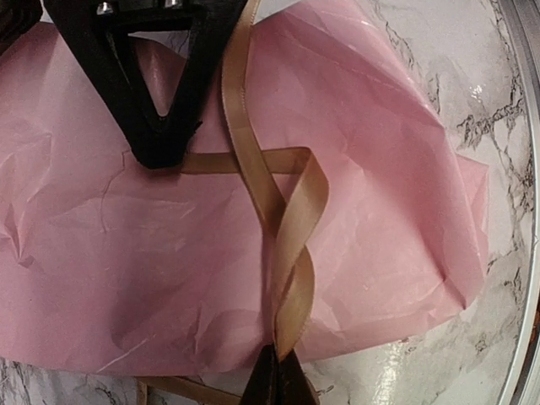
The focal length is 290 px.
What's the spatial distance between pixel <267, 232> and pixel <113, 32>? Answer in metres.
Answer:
about 0.095 m
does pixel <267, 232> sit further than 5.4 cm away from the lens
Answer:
yep
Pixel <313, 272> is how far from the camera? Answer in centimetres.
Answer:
about 10.5 cm
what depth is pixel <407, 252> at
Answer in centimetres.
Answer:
about 10.6 cm
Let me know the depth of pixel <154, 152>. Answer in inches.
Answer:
about 4.0 in
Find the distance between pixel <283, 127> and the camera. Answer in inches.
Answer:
about 4.5 in
